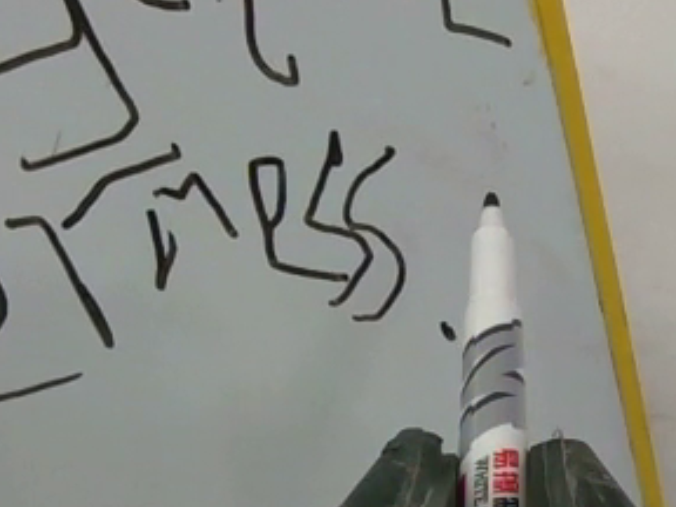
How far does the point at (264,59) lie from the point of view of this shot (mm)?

224

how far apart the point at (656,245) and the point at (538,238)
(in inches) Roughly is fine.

6

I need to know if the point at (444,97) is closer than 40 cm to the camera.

Yes

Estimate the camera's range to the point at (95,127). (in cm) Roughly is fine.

22

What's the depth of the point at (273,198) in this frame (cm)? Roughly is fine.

23

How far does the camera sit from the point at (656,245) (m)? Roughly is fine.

0.38

